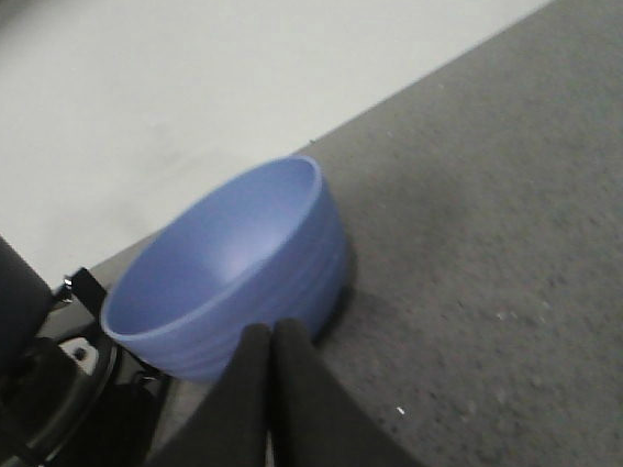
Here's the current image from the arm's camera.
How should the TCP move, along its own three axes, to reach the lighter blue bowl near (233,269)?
You'd move 2.6cm to the left, 9.5cm down and 23.7cm forward.
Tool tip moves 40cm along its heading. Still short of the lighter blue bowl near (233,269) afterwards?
no
